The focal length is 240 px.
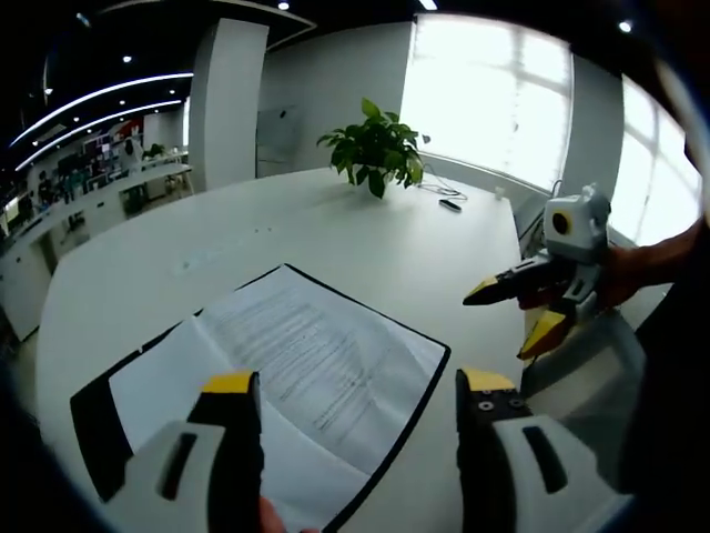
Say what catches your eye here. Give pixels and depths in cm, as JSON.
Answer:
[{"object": "printed page", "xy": [323, 355], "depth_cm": 25.5}]

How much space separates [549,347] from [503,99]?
2.519 metres

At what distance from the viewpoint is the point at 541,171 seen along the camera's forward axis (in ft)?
5.324

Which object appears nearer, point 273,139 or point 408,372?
point 408,372

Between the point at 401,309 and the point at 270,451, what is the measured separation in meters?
0.268

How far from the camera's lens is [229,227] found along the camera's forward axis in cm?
54.4

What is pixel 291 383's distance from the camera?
21.8 cm

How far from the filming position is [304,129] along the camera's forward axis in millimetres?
2610

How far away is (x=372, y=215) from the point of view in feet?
2.268

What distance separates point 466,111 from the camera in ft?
5.769

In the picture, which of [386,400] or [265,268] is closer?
[386,400]

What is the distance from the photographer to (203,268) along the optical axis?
38.2 centimetres

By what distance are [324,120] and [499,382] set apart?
3029 millimetres

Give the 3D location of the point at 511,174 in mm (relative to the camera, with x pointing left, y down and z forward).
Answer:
(-1527, -911, 1821)

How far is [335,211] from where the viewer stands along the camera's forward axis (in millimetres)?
695

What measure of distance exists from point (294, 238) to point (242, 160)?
8.526ft

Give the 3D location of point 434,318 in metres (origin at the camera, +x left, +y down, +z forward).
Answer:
(-0.118, 0.079, 0.341)
